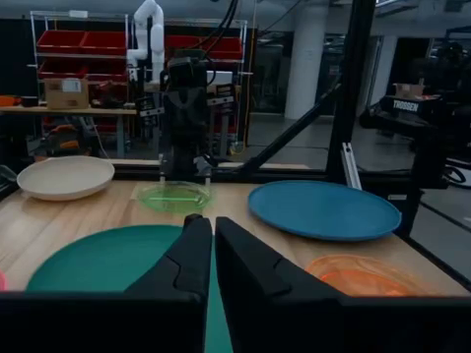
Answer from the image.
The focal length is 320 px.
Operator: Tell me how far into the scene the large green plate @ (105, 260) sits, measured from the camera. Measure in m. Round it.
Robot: 0.43 m
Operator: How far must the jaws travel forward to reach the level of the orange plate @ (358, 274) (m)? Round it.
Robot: 0.26 m
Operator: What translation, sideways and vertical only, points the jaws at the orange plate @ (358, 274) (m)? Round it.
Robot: 0.21 m right and 0.21 m down
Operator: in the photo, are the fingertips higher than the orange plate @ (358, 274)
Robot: yes
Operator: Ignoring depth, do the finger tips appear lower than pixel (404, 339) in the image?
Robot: no
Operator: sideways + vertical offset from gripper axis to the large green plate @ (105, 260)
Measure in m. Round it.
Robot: 0.12 m left and 0.19 m down
